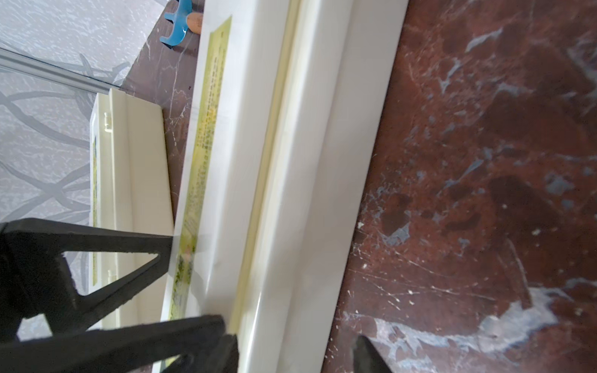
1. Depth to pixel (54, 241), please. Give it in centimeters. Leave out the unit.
12.5
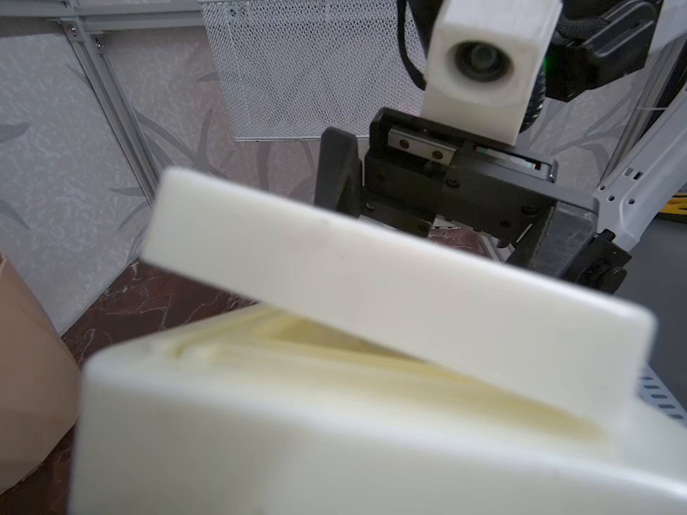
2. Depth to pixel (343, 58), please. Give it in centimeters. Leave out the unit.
52.7
